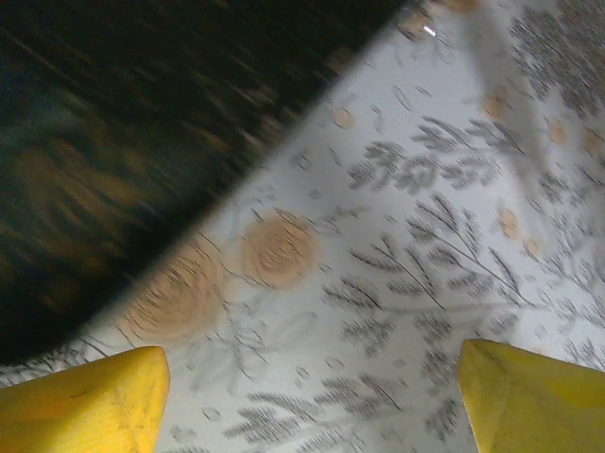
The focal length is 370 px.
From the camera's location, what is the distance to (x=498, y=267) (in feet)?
0.583

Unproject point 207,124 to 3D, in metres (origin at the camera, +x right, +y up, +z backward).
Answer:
(-0.037, 0.039, -0.140)

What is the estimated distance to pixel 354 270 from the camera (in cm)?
15.1

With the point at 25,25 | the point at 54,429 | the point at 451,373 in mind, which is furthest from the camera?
the point at 451,373

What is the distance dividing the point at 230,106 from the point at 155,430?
11.2 centimetres

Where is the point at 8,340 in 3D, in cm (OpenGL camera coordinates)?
(-8.9, -3.4, -10.9)

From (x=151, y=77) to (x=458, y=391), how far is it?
179mm

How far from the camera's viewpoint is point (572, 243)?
198 millimetres

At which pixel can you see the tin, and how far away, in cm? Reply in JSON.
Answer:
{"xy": [124, 141], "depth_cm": 12.9}

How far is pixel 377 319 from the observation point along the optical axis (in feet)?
0.498

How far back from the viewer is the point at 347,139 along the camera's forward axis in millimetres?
160

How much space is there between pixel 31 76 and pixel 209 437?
13.5 centimetres

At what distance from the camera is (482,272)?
174 mm

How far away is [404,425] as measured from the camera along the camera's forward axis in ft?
0.487

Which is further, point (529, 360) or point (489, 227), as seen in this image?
point (489, 227)

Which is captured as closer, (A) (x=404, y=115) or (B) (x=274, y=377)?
(B) (x=274, y=377)

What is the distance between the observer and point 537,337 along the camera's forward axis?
0.179 meters

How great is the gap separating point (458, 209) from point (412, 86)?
0.208 ft
